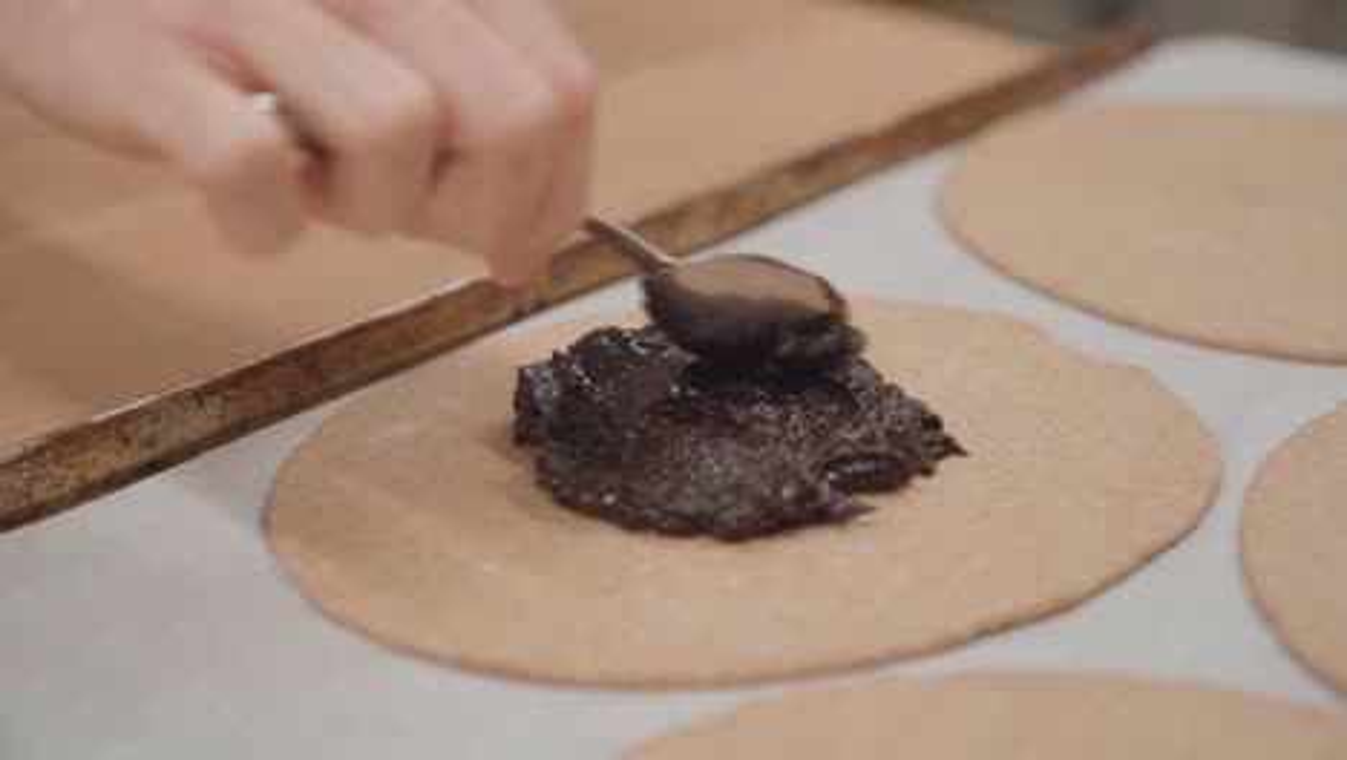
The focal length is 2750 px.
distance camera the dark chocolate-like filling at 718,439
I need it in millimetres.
534
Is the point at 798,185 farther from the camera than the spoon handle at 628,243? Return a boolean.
True
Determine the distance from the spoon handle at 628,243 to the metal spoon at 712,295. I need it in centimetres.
2.2
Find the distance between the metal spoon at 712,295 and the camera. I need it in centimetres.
54.1
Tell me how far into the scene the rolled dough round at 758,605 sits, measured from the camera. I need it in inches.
19.7
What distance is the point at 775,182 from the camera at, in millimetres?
685
